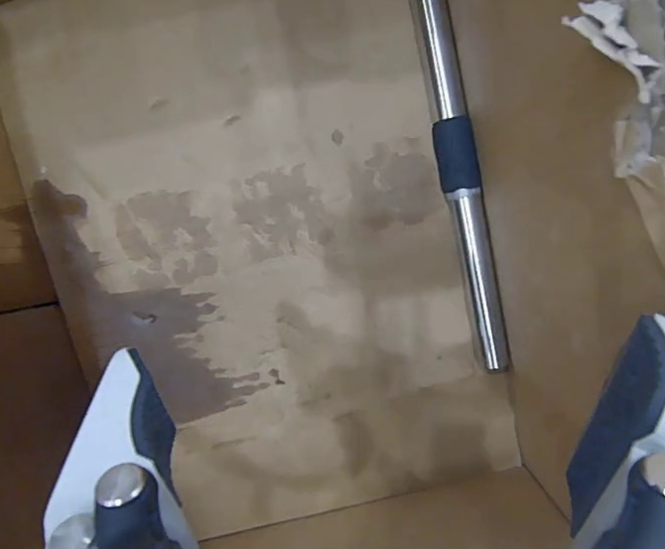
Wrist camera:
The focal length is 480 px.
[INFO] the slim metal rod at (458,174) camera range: 0.225m
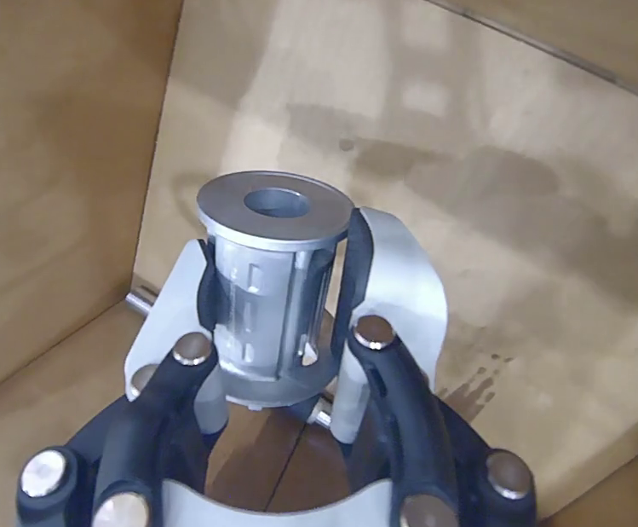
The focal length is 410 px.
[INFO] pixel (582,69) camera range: 0.144m
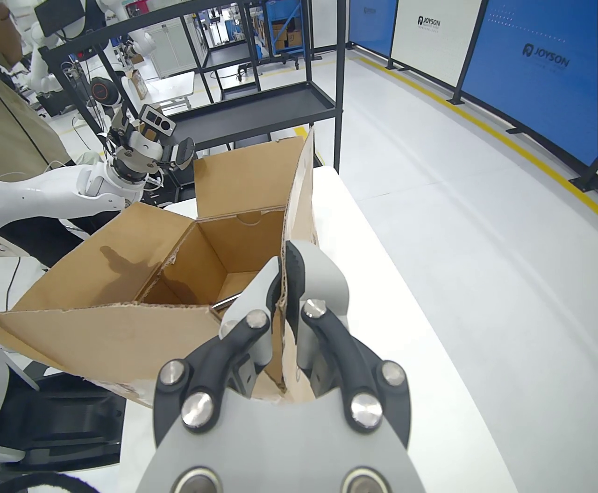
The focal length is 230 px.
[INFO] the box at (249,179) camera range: 0.398m
